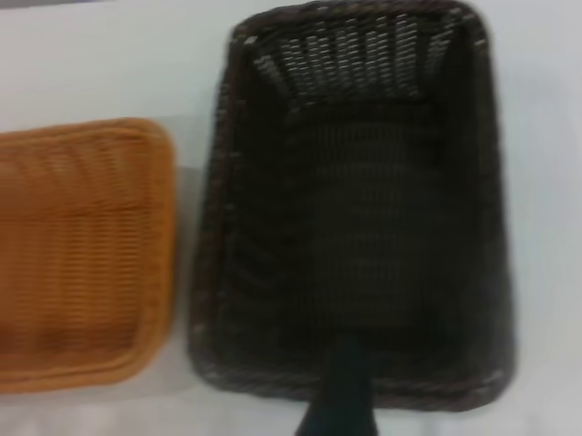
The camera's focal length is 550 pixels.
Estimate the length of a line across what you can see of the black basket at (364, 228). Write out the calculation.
Real size ≈ 19.6 cm
Edge pixels: (202, 218), (505, 218)
Size in pixels = 505 - 202 = 303 px
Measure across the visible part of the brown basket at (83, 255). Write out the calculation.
Real size ≈ 20.1 cm
Edge pixels: (88, 123), (88, 385)
Size in pixels = 385 - 123 = 262 px
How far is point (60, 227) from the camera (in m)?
0.51
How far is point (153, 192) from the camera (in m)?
0.41
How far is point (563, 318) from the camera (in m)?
0.41
